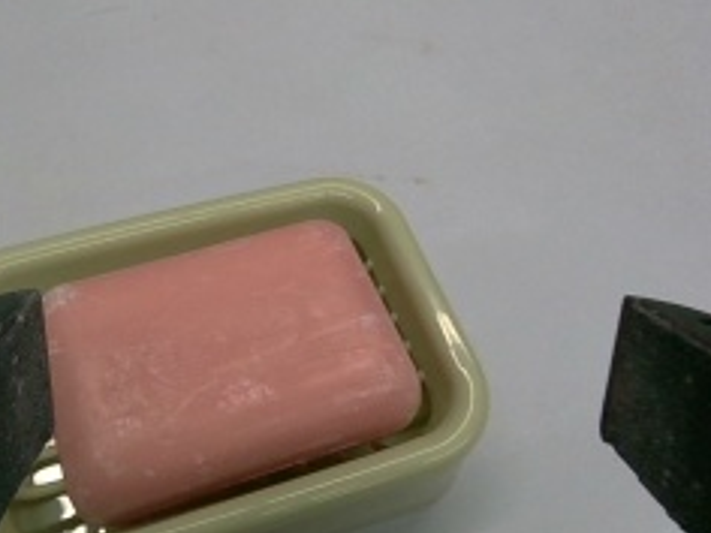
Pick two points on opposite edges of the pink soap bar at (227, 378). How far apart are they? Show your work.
True span ≈ 5.1 cm
Edge pixels: (193, 253), (254, 477)
Span in the image = √((254 − 193)² + (477 − 253)²) = 232 px
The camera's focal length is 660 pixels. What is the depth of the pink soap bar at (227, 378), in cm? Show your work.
Depth = focal length × true span / span in the image = 660 × 5.1 / 232 = 14.5 cm
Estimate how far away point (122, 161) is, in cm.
22.5
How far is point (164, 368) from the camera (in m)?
0.138
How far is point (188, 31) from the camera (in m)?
0.261
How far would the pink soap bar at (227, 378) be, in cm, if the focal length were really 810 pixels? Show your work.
Depth = focal length × true span / span in the image = 810 × 5.1 / 232 = 17.8 cm
